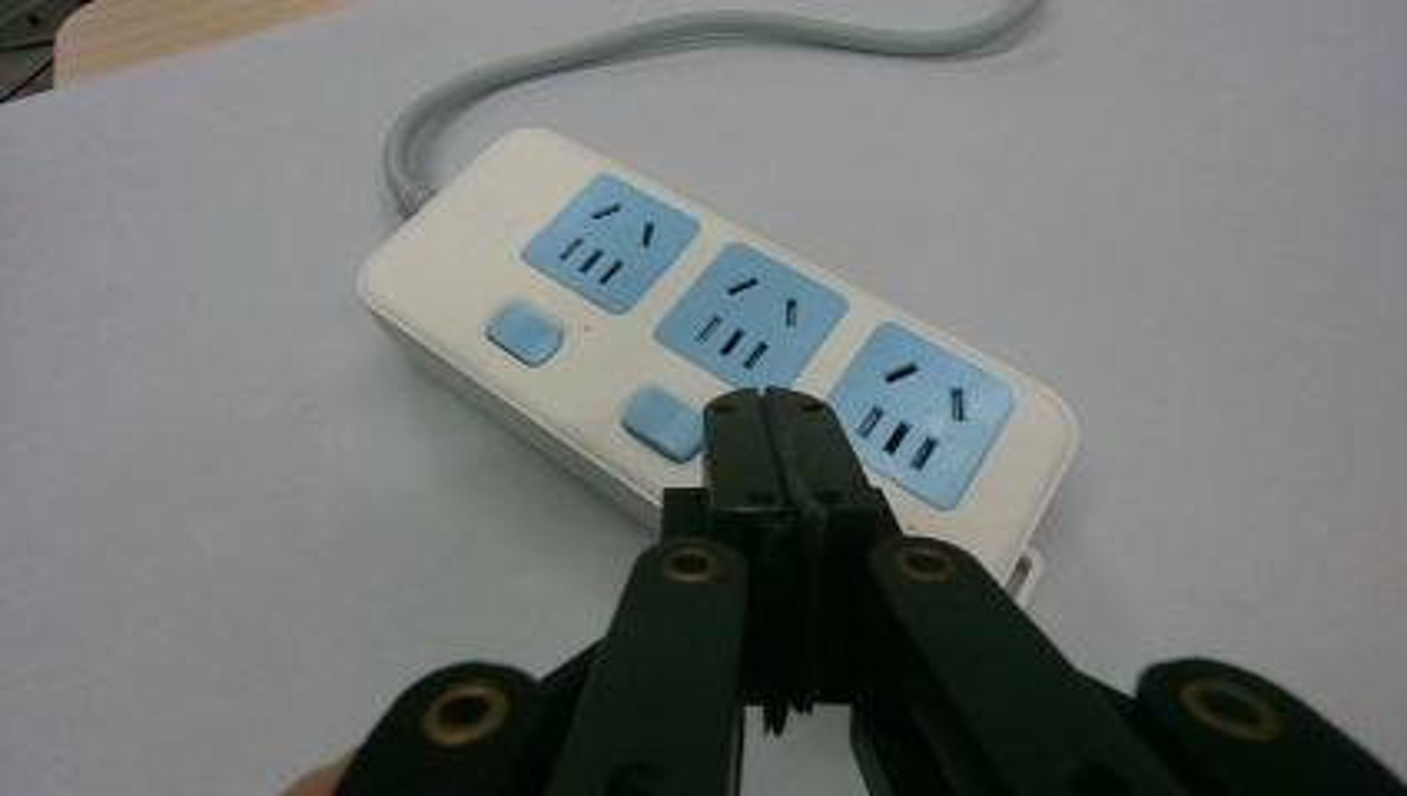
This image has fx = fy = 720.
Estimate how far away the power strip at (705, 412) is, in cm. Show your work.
Physical size ≈ 7.2 cm
Endpoints: (649, 523), (787, 254)
Size in the image = √((787 − 649)² + (523 − 254)²) = 302 px
Distance from the camera = focal length × physical size ÷ size in the image = 720 × 7.2 ÷ 302 = 17.2 cm
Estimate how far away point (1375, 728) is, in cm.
15.0
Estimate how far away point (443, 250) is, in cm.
18.1
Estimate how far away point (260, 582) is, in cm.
17.4
